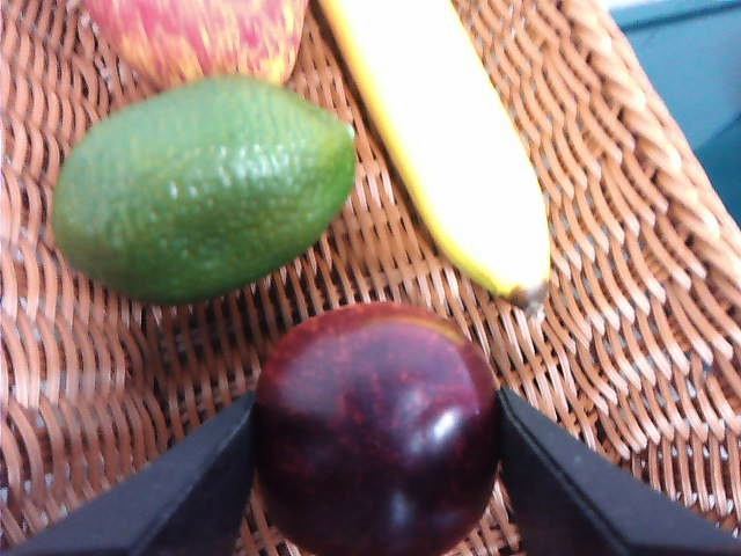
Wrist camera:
Relative to where the jaws point in the wrist view, the wicker basket at <650, 289> is 1.5 cm up.
The picture puts the wicker basket at <650, 289> at a depth of 15.1 cm.
Relative to where the gripper currently aims, the green fruit at <203, 187> lies 4.6 cm left and 4.6 cm up.
In this image, the wicker basket at <650, 289> sits on the gripper's right.
The green fruit at <203, 187> lies ahead of the gripper tips, along the gripper axis, by 2.8 cm.
